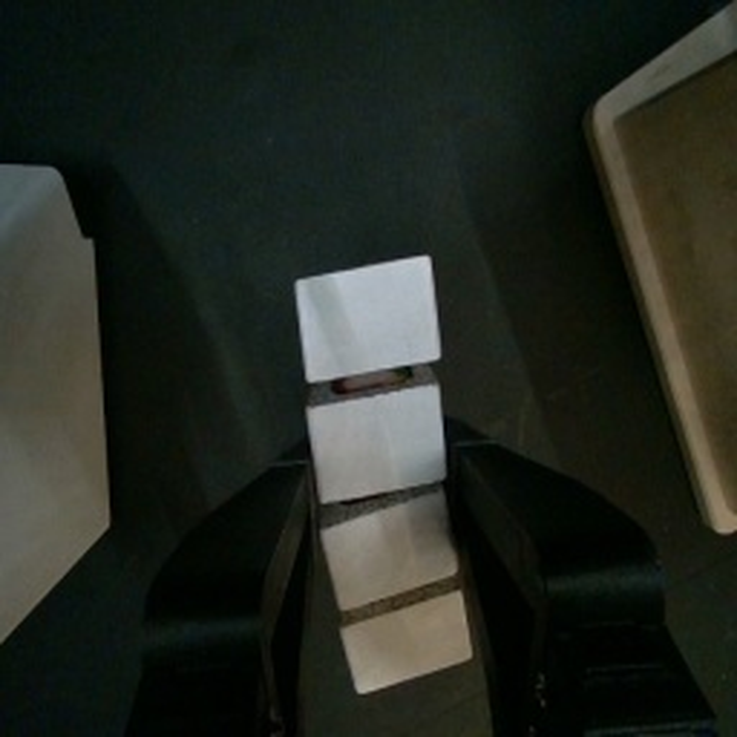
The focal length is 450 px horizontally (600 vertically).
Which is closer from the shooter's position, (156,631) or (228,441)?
(156,631)

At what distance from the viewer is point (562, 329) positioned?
19.4 centimetres

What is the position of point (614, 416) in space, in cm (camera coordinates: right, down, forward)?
(10.8, 1.5, 19.9)

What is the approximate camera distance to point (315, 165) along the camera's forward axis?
184mm

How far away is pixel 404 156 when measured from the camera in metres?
0.184

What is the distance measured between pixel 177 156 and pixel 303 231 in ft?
0.185

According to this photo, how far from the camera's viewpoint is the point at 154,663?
7.0cm

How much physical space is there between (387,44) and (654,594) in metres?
0.168

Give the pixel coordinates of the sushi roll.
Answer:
[375,361]

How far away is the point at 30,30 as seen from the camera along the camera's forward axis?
178 mm

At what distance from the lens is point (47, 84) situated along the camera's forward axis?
0.591 feet

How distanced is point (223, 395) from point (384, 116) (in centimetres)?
11.2

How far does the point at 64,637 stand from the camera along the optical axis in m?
0.215

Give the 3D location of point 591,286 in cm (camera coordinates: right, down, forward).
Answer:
(9.4, -2.7, 19.1)

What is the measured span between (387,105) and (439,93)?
0.069 feet

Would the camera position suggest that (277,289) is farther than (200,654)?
Yes

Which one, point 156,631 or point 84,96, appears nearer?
point 156,631

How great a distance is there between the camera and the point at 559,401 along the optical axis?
0.649 ft
